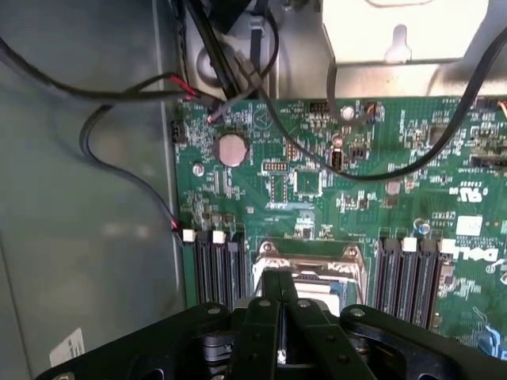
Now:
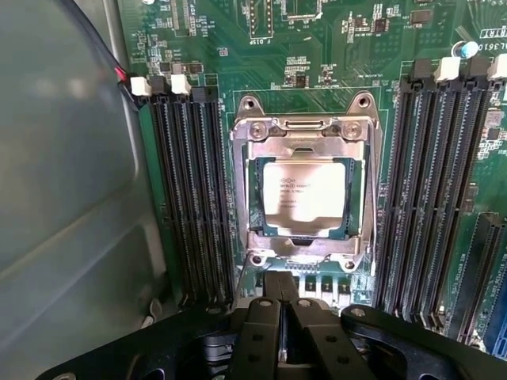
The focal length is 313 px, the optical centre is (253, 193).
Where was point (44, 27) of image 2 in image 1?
[136, 214]
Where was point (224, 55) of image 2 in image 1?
[251, 213]
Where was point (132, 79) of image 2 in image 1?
[184, 231]
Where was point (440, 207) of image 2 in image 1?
hidden
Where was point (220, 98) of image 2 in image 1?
[246, 240]
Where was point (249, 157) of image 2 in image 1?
hidden
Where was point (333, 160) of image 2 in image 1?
[330, 291]
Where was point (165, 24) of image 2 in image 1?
[208, 189]
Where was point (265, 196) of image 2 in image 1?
hidden
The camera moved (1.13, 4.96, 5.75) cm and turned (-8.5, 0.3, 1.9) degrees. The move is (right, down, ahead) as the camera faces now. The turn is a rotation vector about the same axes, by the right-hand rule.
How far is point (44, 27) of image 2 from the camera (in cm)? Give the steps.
In image 1: (136, 214)
Lens distortion: small
With the camera's turn undone = (136, 214) rotated by (8.5, -0.3, -1.9) degrees = (134, 171)
Parallax in y = 171 − 27 = 144 px
Pixels from centre = 171 − 193 = -22 px
Depth = (focal length × move down − pixels from centre × move ahead) ÷ parallax = (313 × 4.96 − (-22) × 5.75) ÷ 144 = (1552.48 − (-126.5)) ÷ 144 = 1678.98 ÷ 144 = 11.7 cm
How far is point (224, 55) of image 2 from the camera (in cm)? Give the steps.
In image 1: (251, 213)
Lens distortion: small
With the camera's turn undone = (251, 213) rotated by (8.5, -0.3, -1.9) degrees = (249, 167)
Parallax in y = 167 − 55 = 112 px
Pixels from centre = 167 − 193 = -26 px
Depth = (focal length × move down − pixels from centre × move ahead) ÷ parallax = (313 × 4.96 − (-26) × 5.75) ÷ 112 = (1552.48 − (-149.5)) ÷ 112 = 1701.98 ÷ 112 = 15.2 cm
